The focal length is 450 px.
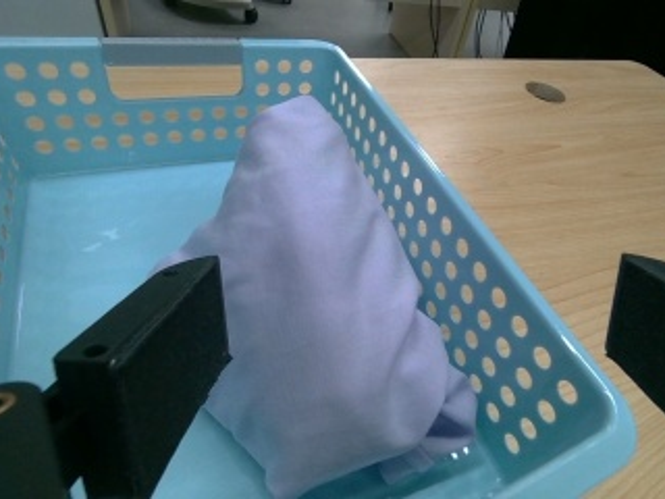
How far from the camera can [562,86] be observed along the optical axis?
52.1 cm

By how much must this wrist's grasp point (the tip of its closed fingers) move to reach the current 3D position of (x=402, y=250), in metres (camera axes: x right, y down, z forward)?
(0.010, -0.007, 0.076)

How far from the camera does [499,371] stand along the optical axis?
0.623 ft

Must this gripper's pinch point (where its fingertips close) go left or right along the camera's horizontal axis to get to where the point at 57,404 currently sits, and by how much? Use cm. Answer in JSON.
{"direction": "left", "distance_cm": 5.6}

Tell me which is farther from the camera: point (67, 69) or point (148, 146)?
point (148, 146)

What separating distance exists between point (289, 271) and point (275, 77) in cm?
19.3

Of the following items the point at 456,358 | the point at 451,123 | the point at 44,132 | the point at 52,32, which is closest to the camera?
the point at 456,358

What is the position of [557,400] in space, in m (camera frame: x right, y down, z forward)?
(0.084, 0.056, 0.160)

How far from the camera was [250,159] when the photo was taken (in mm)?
192

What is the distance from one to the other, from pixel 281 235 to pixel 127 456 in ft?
0.370

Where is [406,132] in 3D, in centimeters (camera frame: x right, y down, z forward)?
(4.0, -6.3, 24.2)

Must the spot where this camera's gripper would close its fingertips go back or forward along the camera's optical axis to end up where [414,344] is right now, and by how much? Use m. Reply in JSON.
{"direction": "forward", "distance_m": 0.052}

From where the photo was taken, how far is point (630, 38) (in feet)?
3.469

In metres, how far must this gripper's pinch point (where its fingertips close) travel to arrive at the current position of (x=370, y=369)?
0.054

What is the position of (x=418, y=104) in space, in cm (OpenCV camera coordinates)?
(8.6, -14.3, 44.0)

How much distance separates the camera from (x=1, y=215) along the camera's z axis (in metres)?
0.241

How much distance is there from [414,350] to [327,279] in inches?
1.63

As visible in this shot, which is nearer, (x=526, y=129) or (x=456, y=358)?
(x=456, y=358)

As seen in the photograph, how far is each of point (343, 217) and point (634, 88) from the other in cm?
57.6

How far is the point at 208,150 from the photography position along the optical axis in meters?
0.328

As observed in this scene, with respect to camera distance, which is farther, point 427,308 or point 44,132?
point 44,132

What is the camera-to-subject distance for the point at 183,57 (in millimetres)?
285

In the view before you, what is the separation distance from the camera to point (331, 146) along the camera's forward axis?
0.193m

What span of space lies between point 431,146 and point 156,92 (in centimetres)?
23.7

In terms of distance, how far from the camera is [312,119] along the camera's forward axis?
0.197 meters

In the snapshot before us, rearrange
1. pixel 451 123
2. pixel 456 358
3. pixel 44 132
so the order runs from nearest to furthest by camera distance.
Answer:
pixel 456 358
pixel 44 132
pixel 451 123
